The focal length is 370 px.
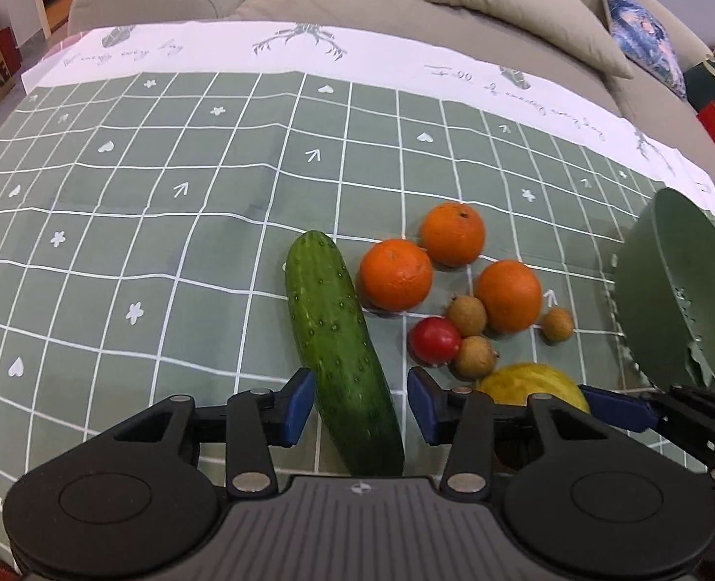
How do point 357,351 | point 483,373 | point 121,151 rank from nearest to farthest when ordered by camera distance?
point 357,351 → point 483,373 → point 121,151

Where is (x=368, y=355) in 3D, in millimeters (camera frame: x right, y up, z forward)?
(5, -32, 179)

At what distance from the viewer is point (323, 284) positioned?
0.19m

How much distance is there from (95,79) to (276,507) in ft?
1.57

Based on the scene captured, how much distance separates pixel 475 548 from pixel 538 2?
0.77 metres

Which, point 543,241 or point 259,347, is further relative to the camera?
point 543,241

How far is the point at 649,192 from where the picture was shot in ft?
1.21

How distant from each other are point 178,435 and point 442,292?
195 millimetres

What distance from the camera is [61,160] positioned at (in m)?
0.24

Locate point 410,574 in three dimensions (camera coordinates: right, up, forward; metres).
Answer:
(0.007, -0.041, 0.040)

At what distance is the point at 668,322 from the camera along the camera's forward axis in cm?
18.0

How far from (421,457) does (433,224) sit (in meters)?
0.14

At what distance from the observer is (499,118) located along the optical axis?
351 millimetres

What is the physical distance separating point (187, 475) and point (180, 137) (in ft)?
0.94

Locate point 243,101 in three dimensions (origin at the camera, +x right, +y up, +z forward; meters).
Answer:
(-0.106, 0.175, 0.295)

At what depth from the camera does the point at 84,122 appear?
0.26 metres

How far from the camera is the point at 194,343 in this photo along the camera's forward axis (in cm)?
19.3

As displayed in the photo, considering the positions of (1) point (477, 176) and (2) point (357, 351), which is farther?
(1) point (477, 176)

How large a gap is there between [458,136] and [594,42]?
509 mm

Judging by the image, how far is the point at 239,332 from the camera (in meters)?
0.20

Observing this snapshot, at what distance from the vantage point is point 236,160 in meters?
0.26

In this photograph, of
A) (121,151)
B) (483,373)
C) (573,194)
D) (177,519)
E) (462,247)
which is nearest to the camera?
(177,519)

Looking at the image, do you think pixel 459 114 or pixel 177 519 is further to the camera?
pixel 459 114
